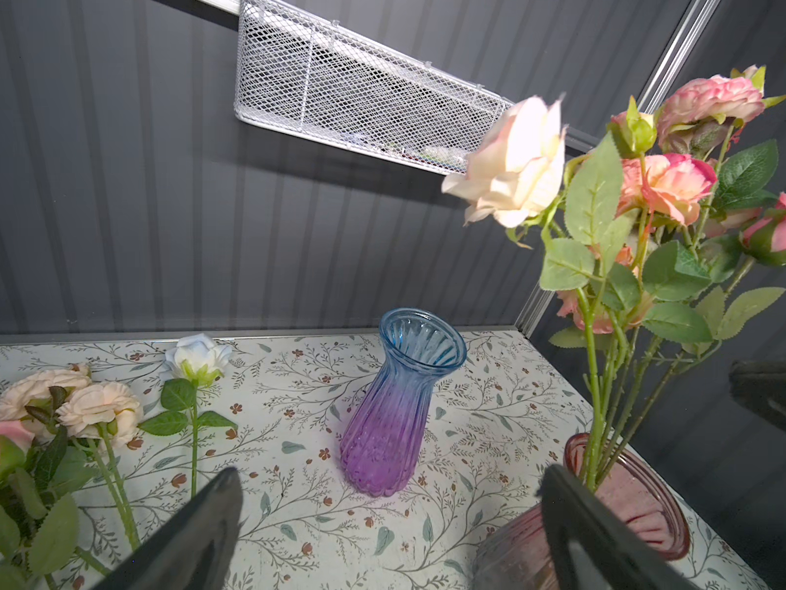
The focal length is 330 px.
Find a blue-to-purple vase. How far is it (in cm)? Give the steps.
Location: (425, 349)
Opposite edges: (372, 494), (431, 313)
Size in pixels = √((431 - 372)² + (494 - 313)²) = 190 px
Real size ≈ 22.4 cm
Distance = focal length × real size / size in pixels = 330 × 22.4 / 190 = 38.9 cm
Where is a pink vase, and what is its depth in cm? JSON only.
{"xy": [513, 564], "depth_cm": 33.6}
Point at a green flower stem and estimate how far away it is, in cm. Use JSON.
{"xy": [84, 554], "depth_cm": 29.8}
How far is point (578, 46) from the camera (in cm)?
58.7
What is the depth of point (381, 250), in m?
0.665
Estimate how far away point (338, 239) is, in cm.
61.6
